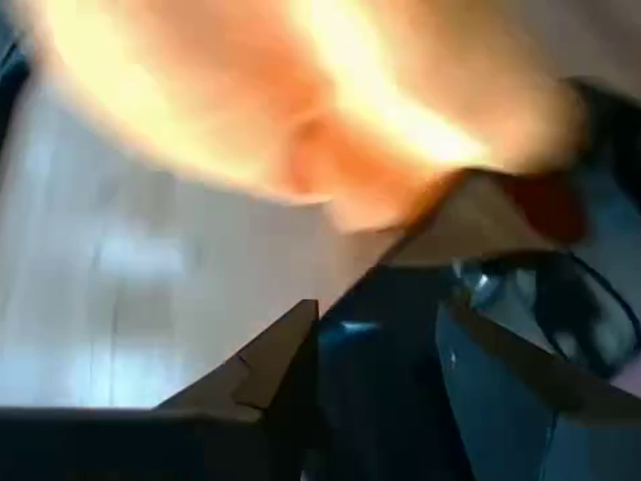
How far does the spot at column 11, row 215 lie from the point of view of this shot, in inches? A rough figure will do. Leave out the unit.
15
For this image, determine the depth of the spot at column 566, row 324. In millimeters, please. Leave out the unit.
118
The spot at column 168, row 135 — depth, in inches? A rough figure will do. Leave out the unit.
5
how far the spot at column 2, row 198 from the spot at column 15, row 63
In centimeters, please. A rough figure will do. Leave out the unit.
27
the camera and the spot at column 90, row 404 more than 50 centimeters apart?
no
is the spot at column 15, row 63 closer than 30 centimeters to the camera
no
